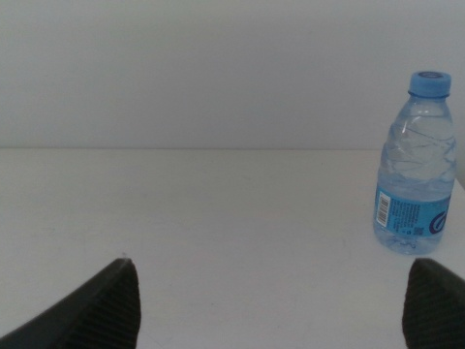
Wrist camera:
Q1. Do you know how far the fingertips are from the blue cap? Round it.
A1. 29 cm

